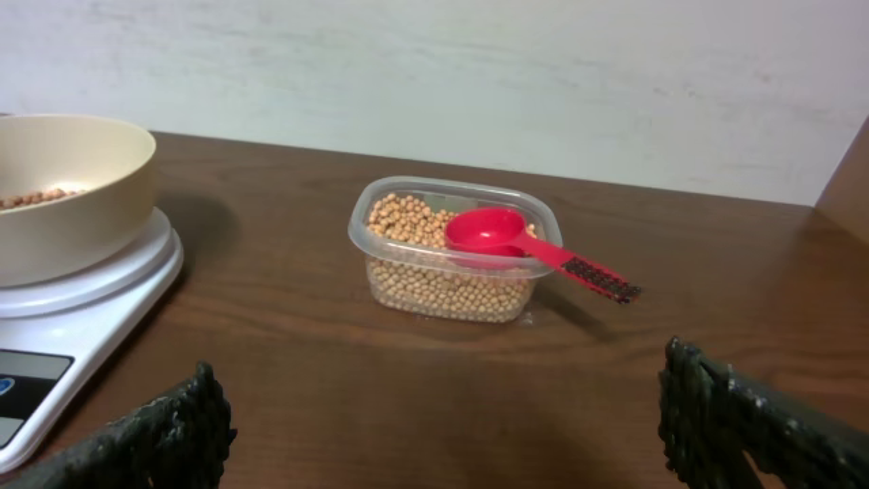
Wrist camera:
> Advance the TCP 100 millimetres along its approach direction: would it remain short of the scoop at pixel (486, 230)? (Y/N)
Y
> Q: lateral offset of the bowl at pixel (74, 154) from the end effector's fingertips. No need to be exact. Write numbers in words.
Left: two hundred ninety-one millimetres
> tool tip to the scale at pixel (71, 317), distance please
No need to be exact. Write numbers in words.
Two hundred ninety-seven millimetres
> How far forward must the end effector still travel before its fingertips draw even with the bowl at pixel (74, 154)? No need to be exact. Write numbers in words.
Two hundred seventy-seven millimetres
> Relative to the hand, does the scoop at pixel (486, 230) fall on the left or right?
Right
